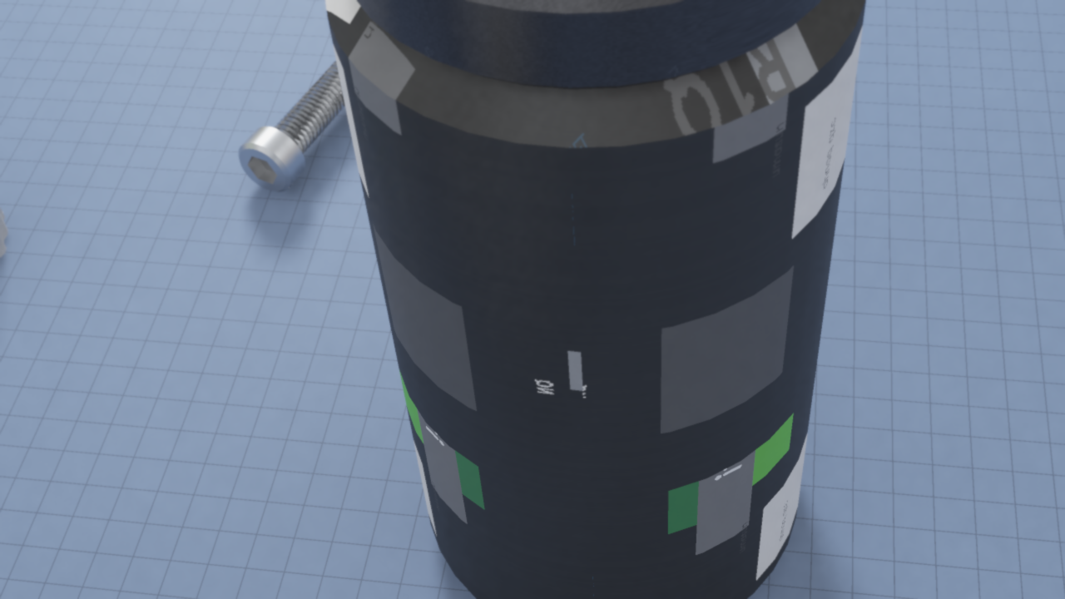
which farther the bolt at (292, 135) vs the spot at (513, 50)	the bolt at (292, 135)
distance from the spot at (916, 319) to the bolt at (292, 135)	0.157 m
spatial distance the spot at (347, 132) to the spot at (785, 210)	0.202 m
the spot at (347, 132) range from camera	0.382 m
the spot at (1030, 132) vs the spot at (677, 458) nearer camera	the spot at (677, 458)
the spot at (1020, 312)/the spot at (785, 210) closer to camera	the spot at (785, 210)
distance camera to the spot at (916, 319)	0.329 m
